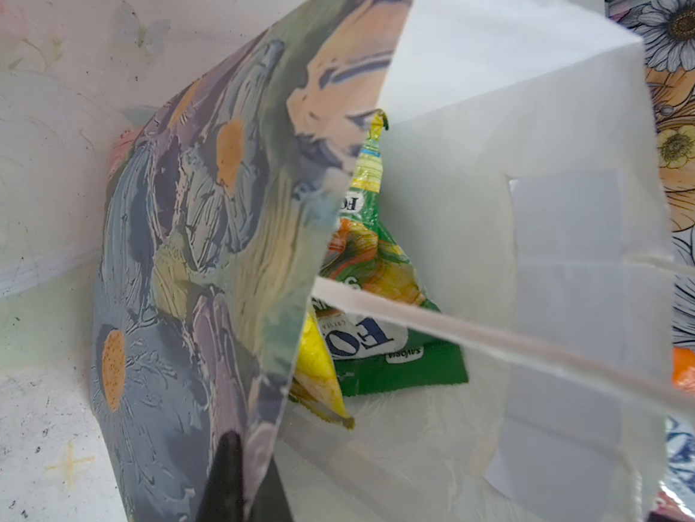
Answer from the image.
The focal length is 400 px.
the depth at the spot at x=57, y=146? [millimeters] Digits only. -> 239
The spot at x=72, y=269 — depth? [millimeters] Digits only. -> 251
What distance separates the spot at x=338, y=161 from the camera? [millimeters] Digits only. -> 77
Between the spot at x=286, y=267 and the spot at x=21, y=185, what's closest to the camera? -> spot at x=286, y=267
